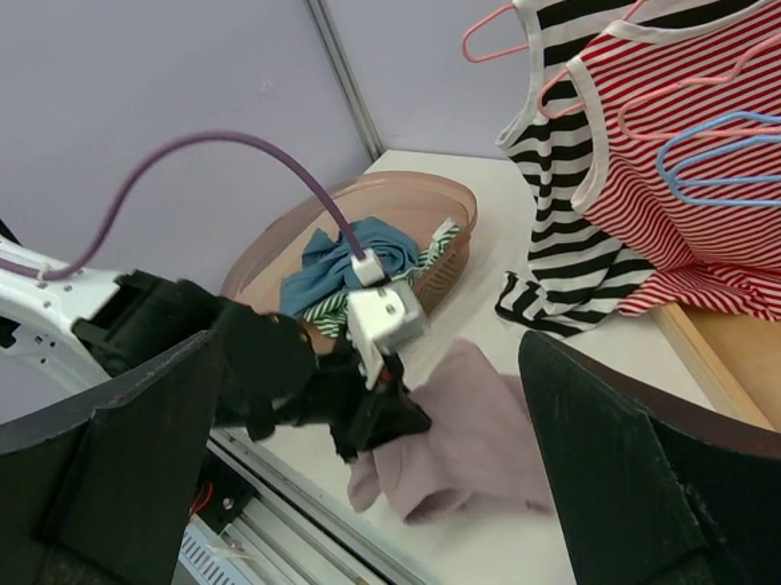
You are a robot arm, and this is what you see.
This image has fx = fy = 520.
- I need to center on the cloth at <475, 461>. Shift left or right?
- right
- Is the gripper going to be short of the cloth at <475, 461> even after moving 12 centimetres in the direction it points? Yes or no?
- no
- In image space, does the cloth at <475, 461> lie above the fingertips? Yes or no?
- no
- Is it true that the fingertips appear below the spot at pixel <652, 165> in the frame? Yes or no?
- yes
